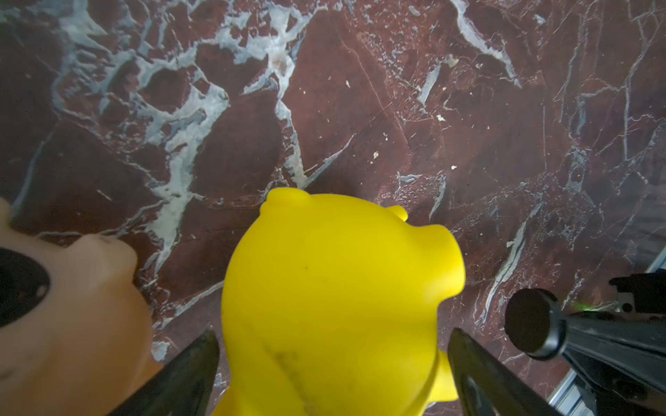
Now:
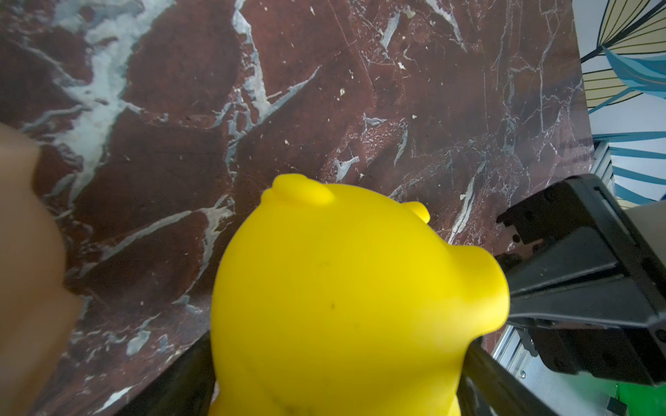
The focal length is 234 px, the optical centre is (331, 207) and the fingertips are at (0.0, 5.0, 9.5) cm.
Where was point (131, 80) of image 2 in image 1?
[196, 175]
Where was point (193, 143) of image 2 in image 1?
[242, 219]
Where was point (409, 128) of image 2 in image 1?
[447, 179]
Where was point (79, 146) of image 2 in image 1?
[161, 231]
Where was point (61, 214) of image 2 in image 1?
[149, 282]
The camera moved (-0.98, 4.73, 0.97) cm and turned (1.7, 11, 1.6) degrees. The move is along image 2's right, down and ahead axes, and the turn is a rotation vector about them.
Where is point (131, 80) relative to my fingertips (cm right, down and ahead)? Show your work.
Match in image 1: (196, 175)
Lens distortion: small
With the camera's turn undone = (196, 175) rotated by (-1.7, -11, -1.6) degrees = (127, 183)
Parallax in y = 183 - 80 = 103 px
Pixels from centre = 183 - 207 = -24 px
Depth = (focal length * move down - pixels from centre * move ahead) / parallax = (234 * 4.73 - (-24) * 0.97) / 103 = (1106.82 - (-23.28)) / 103 = 1130.1 / 103 = 11.0 cm
Right of the camera: about -9.5 cm
Down from the camera: about -5.6 cm
From the fingertips = (right, down, depth) - fingertips = (-9.5, -5.6, 11.0) - (0.0, 5.0, 9.5) = (-9.5, -10.6, 1.5) cm
Between the fingers? no
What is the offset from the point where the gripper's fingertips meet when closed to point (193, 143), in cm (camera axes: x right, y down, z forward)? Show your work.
Match in image 1: (242, 219)
Lens distortion: small
With the camera's turn undone = (242, 219) rotated by (-1.7, -11, -1.6) degrees = (186, 231)
Parallax in y = 231 - 143 = 88 px
Pixels from centre = 231 - 207 = 24 px
Depth = (focal length * move down - pixels from centre * move ahead) / parallax = (234 * 4.73 - 24 * 0.97) / 88 = (1106.82 - 23.28) / 88 = 1083.54 / 88 = 12.3 cm
Right of the camera: about -7.3 cm
Down from the camera: about -3.2 cm
From the fingertips = (right, down, depth) - fingertips = (-7.3, -3.2, 12.3) - (0.0, 5.0, 9.5) = (-7.3, -8.2, 2.8) cm
Between the fingers? no
